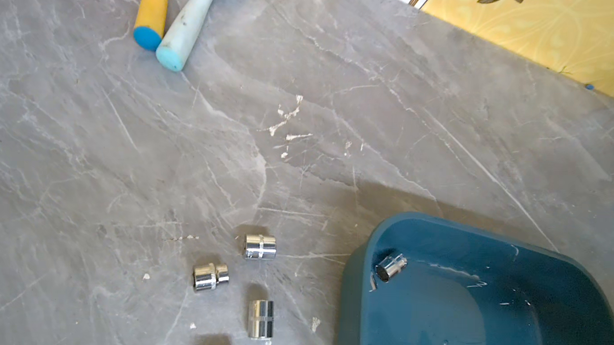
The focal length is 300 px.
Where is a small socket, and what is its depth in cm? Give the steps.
Location: (208, 275)
Endpoints: (193, 278), (228, 273)
Size in pixels = √((228 − 193)² + (278 − 273)²) = 35 px
Physical size ≈ 2.6 cm
Depth = focal length × physical size ÷ size in pixels = 300 × 2.6 ÷ 35 = 22.3 cm
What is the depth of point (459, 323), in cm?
28.4
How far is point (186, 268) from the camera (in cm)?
23.7
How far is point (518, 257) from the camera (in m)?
0.271
